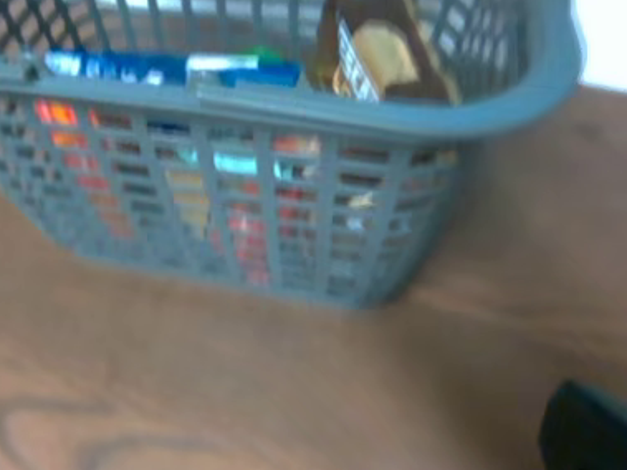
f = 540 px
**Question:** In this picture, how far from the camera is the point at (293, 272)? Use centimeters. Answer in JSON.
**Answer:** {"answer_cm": 43.7}

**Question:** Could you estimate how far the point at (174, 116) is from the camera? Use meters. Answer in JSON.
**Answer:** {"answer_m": 0.262}

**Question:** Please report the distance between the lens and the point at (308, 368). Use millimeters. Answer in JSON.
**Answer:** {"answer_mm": 457}

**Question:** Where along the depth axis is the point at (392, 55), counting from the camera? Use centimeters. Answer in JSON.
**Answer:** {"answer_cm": 36.3}

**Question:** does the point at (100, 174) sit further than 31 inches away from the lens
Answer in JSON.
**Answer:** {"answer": false}

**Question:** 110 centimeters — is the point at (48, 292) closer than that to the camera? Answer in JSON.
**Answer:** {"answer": true}

